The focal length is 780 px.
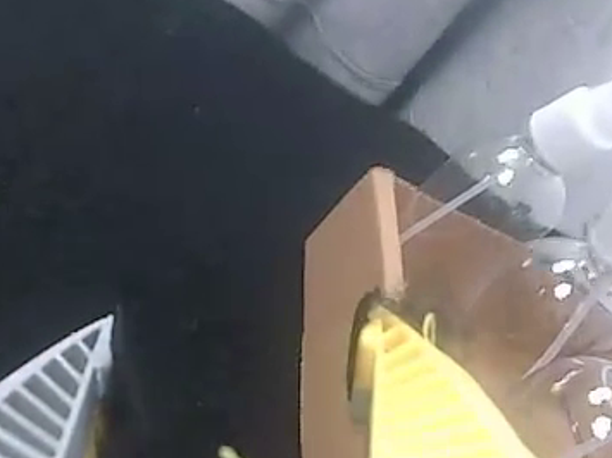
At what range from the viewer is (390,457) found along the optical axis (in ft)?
0.33

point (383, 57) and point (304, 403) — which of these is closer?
point (304, 403)

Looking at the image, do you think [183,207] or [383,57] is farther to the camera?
[383,57]

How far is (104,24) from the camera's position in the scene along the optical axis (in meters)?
0.37

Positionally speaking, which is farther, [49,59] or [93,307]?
[49,59]

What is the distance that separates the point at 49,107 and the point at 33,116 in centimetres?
1.1

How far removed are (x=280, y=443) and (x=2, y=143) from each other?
14.8 cm

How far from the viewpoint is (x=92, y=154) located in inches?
12.09

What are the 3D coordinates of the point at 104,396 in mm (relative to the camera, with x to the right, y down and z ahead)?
(-30, 25, 115)

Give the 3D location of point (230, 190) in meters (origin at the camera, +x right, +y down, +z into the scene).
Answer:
(-0.033, -0.017, 0.344)

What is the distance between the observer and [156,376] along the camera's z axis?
251mm

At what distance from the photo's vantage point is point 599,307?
0.801 feet

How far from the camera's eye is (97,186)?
297 mm

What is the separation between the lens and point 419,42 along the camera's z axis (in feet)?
2.22

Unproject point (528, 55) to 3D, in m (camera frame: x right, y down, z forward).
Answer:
(0.181, -0.143, 0.669)

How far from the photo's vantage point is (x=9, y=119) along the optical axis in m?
0.29

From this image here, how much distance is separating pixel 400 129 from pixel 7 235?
0.947 feet

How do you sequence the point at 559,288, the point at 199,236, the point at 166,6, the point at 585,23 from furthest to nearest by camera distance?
the point at 585,23 > the point at 166,6 > the point at 199,236 > the point at 559,288

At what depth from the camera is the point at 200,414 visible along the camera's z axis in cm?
25.0

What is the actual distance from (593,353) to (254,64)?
25.5 centimetres

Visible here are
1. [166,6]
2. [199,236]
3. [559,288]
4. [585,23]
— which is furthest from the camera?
[585,23]

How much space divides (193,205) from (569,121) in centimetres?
14.5

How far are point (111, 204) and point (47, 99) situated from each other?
0.190 ft
